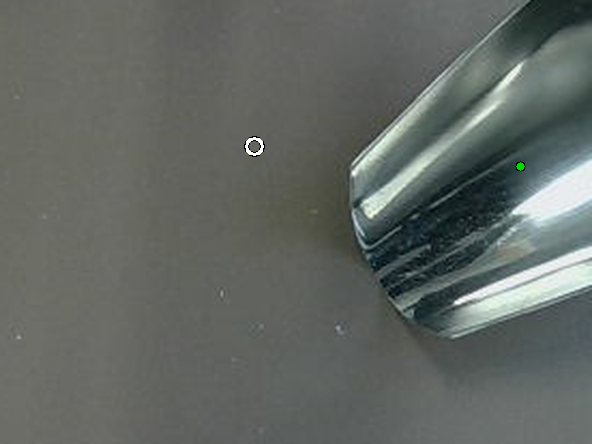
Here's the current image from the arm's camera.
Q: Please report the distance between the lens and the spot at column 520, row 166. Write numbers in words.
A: Three hundred twenty-three millimetres
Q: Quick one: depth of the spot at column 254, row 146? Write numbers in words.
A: Three hundred sixty-six millimetres
